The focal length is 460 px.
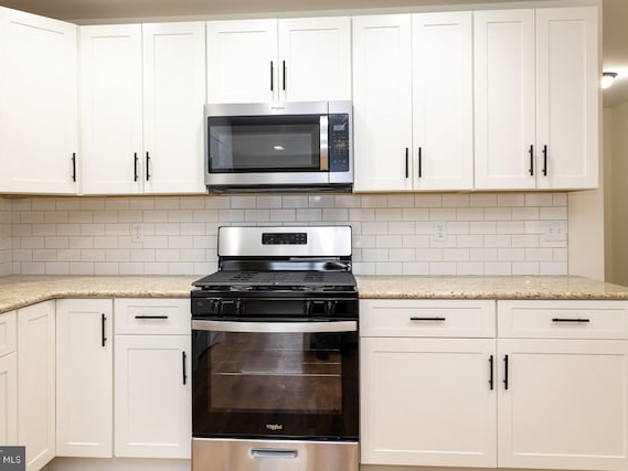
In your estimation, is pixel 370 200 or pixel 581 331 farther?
pixel 370 200

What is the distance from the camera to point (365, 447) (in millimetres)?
2063

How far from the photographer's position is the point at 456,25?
2298mm

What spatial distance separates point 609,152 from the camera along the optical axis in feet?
17.3

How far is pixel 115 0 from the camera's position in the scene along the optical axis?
245 centimetres

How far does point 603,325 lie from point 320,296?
1.21 m

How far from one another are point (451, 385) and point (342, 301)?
0.61 meters

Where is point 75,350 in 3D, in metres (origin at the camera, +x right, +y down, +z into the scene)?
(-1.10, 0.53, 2.10)

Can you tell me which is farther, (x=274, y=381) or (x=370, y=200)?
(x=370, y=200)

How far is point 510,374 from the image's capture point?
203 centimetres

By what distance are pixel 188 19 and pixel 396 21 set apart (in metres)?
1.19

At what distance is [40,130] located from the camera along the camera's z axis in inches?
88.7

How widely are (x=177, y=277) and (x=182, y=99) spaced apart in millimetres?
967

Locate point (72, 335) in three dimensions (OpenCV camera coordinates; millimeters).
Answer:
(-1114, 463, 2095)

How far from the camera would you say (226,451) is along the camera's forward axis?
6.67 feet

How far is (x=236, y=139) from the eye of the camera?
228 centimetres

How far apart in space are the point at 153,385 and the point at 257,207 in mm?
1089

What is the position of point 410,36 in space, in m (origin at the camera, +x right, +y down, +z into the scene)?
(0.48, -0.99, 2.31)

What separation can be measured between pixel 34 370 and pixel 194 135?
1.31 m

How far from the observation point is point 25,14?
2.20 meters
